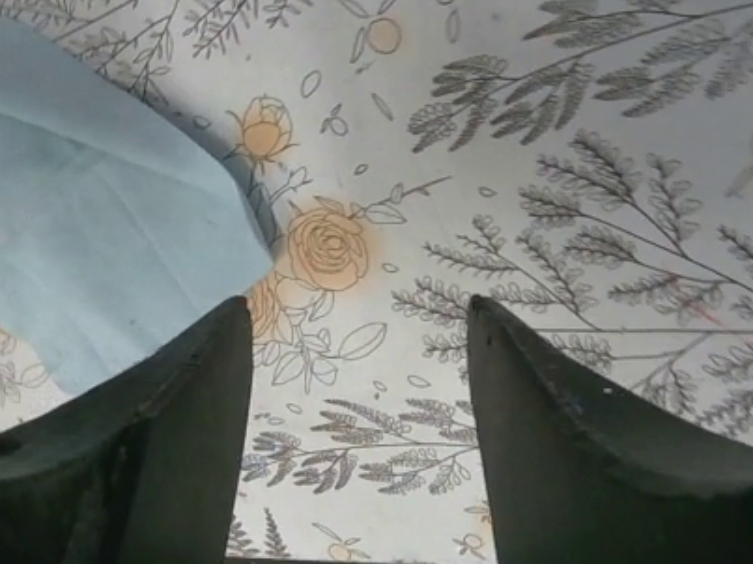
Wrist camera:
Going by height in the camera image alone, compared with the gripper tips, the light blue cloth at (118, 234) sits higher.
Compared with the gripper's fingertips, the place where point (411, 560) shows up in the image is lower.
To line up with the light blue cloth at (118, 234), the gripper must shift left.
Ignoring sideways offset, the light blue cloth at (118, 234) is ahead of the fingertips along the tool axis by 8 cm.
